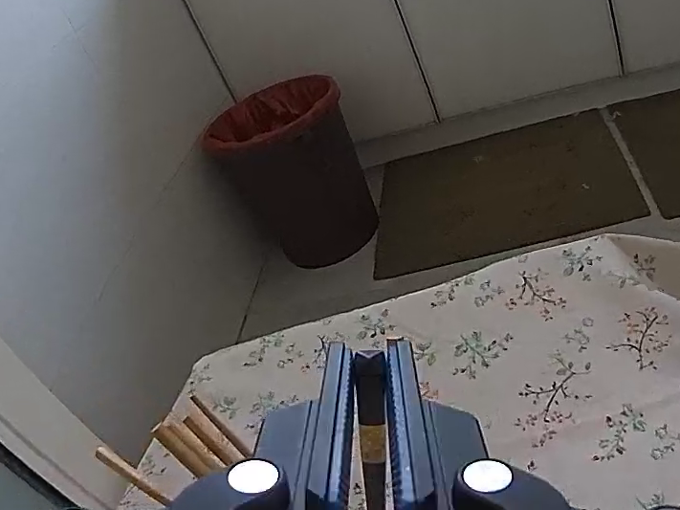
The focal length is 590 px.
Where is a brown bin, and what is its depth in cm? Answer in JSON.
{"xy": [282, 144], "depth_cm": 96.2}
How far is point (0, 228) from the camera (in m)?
0.59
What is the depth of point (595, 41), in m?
1.08
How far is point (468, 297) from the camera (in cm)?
53.5
